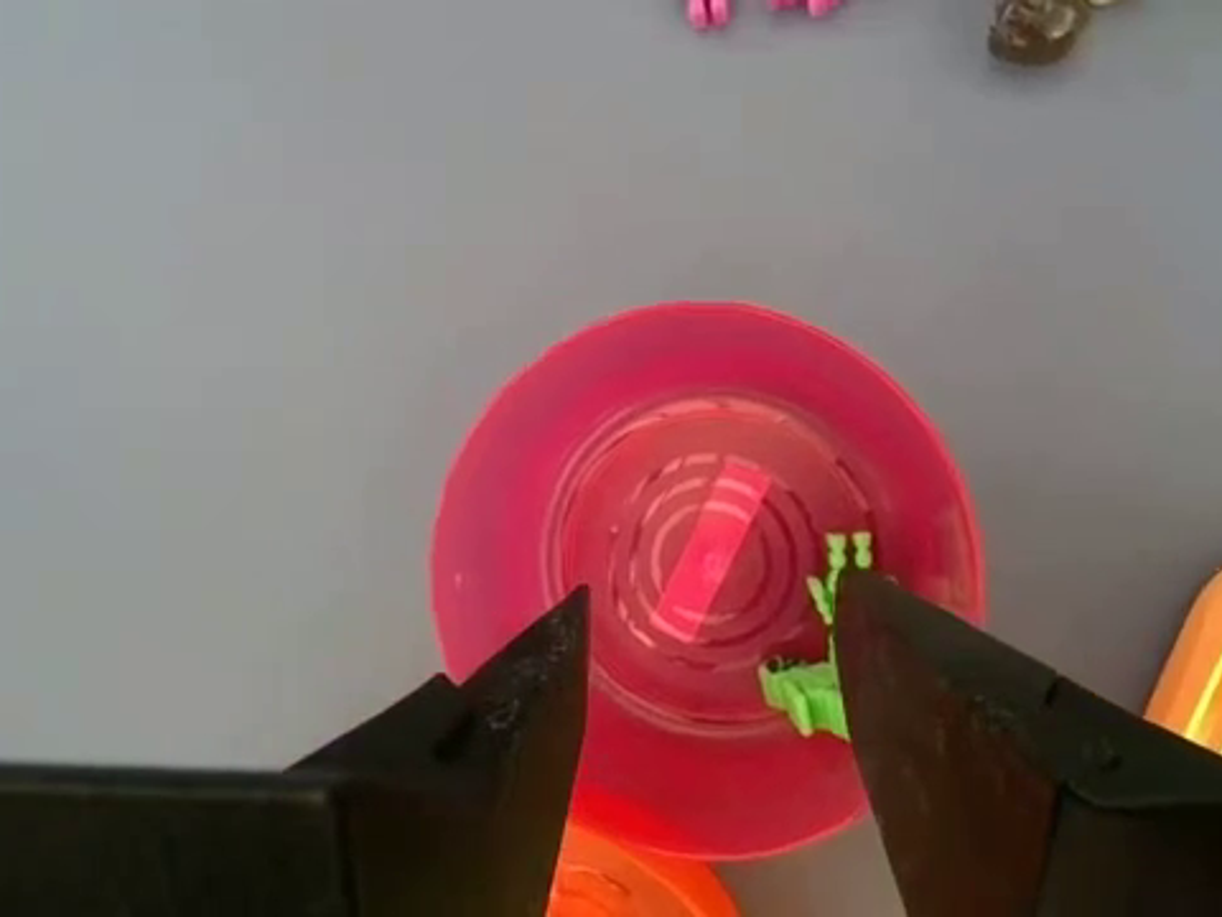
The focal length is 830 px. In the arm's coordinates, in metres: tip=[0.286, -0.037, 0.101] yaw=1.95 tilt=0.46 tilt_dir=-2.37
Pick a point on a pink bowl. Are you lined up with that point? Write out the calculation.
Pink bowl: pixel (701, 574)
Where the gripper would land: (733, 569)
Error right in the image ≈ -0.009 m
Error up in the image ≈ -0.002 m
Image right, in the arm's axes = (cos(yaw), sin(yaw)) = (cos(1.95), sin(1.95)) = (-0.370, 0.929)
Image up, in the arm's axes = (-sin(yaw), cos(yaw)) = (-0.929, -0.370)
Move = error right × image right + error up × image up = -0.009 × (-0.370, 0.929) + (-0.002) × (-0.929, -0.370) = (0.005, -0.008) m
Goal = tip + move = (0.286, -0.037) + (0.005, -0.008) = (0.291, -0.045) m
Distance to move = √(0.005² + (-0.008)²) = 0.009 m
Lined up (within 0.02 m)? 0.009 < 0.02, so yes
